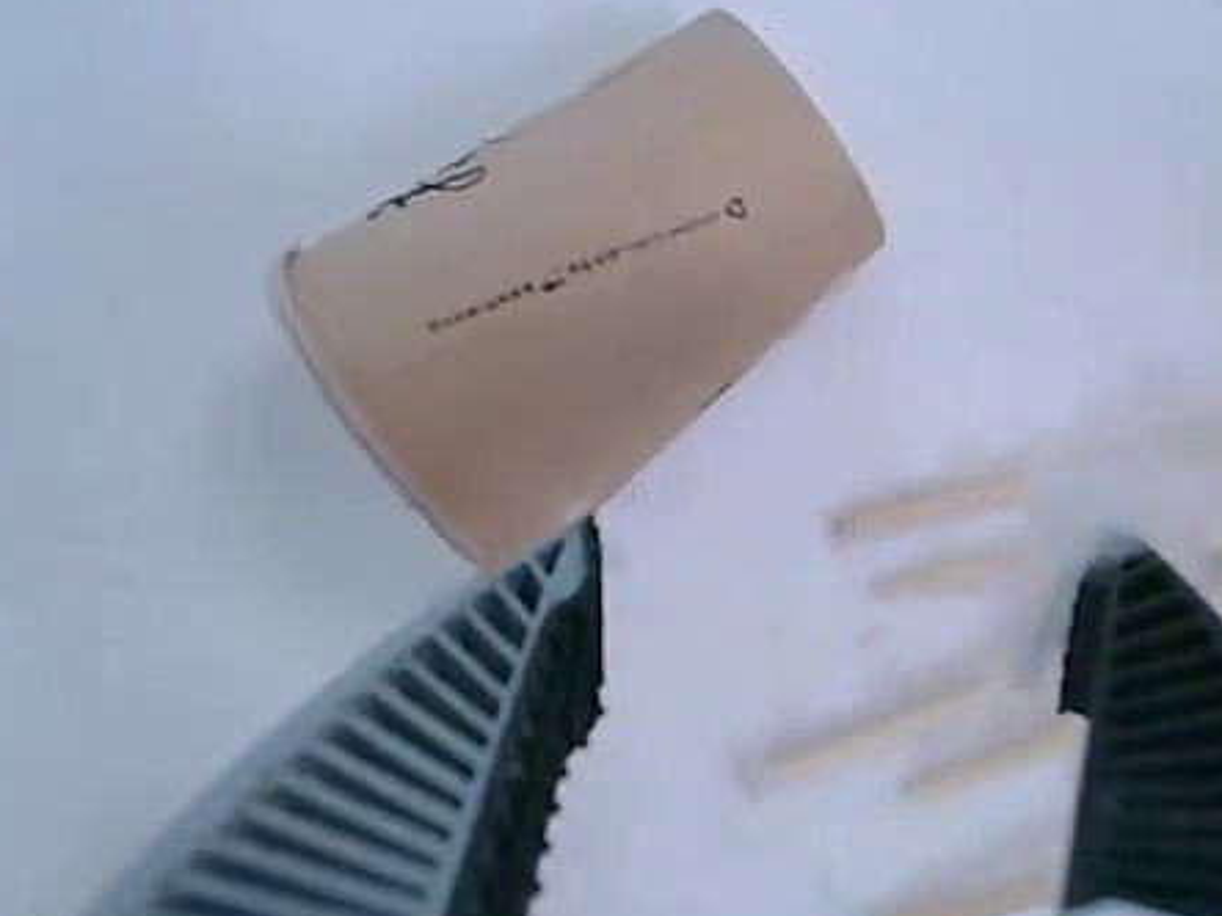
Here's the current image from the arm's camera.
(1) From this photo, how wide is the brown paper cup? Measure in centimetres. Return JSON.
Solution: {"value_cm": 6}
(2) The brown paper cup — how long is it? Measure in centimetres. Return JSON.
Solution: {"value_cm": 9}
